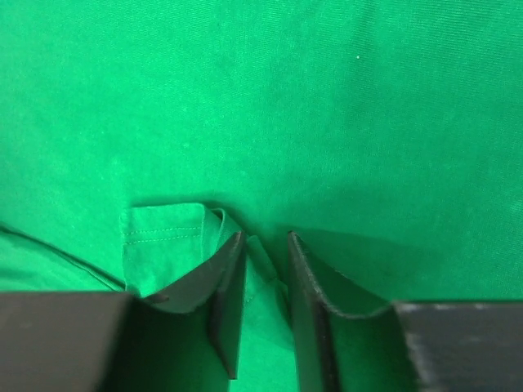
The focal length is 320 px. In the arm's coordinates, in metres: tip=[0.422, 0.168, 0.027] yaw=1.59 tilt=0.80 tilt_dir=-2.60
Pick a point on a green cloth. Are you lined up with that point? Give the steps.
Green cloth: at (356, 126)
Going straight down, the gripper lands at: (277, 232)
Offset right in the picture ≈ 0.037 m
Offset up in the picture ≈ 0.051 m
Picture right, in the arm's axes = (cos(yaw), sin(yaw)) = (cos(1.59), sin(1.59)) = (-0.019, 1.000)
Picture up, in the arm's axes = (-sin(yaw), cos(yaw)) = (-1.000, -0.019)
Move = offset right * picture right + offset up * picture up = 0.037 * (-0.019, 1.000) + 0.051 * (-1.000, -0.019) = (-0.052, 0.036) m
Goal = tip + move = (0.422, 0.168) + (-0.052, 0.036) = (0.370, 0.204) m
Length of the move = sqrt((-0.052)^2 + 0.036^2) = 0.063 m
Lined up (within 0.02 m)? 0.063 >= 0.02, so no
